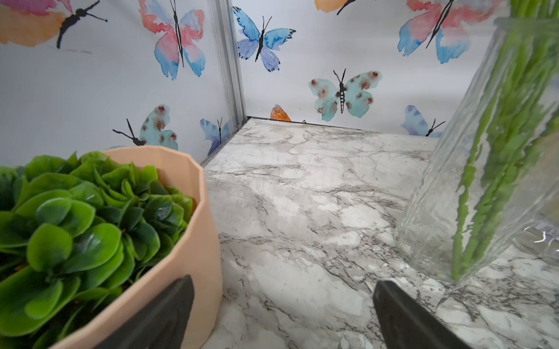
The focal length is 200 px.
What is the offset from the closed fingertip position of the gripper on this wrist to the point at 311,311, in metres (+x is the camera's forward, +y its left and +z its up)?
(0.083, -0.026, -0.064)

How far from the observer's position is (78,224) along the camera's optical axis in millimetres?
100

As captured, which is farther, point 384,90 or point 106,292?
point 384,90

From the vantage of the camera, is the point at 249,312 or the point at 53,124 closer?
the point at 249,312

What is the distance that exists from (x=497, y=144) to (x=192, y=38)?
1.483ft

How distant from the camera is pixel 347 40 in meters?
0.39

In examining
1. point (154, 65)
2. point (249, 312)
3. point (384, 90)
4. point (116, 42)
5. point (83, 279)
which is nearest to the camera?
point (83, 279)

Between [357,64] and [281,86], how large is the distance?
0.17m

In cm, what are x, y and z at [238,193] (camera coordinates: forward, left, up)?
(29.5, 6.6, -2.3)

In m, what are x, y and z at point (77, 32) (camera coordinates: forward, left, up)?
(0.227, 0.238, 0.158)

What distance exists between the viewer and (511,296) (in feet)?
0.60

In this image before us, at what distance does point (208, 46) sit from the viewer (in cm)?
40.2

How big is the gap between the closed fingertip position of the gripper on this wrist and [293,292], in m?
0.11

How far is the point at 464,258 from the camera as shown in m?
0.17

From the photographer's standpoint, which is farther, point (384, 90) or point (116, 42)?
point (384, 90)

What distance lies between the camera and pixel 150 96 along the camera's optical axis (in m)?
0.32

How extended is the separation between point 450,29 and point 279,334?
502mm

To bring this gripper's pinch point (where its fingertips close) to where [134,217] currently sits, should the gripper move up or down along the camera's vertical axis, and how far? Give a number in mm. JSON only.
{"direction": "up", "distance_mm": 29}

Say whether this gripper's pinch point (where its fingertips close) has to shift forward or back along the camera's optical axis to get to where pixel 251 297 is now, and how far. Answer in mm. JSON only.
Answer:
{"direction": "forward", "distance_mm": 93}

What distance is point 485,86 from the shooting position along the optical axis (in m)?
0.12

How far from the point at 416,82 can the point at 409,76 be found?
0.056ft

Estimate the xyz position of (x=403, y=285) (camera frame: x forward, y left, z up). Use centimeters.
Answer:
(19.2, -11.9, -9.9)

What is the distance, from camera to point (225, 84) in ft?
1.53

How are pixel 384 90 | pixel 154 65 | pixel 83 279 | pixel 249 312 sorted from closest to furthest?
1. pixel 83 279
2. pixel 249 312
3. pixel 154 65
4. pixel 384 90

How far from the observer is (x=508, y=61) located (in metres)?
0.11

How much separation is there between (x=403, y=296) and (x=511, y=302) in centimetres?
20.4

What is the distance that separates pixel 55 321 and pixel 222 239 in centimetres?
15.6
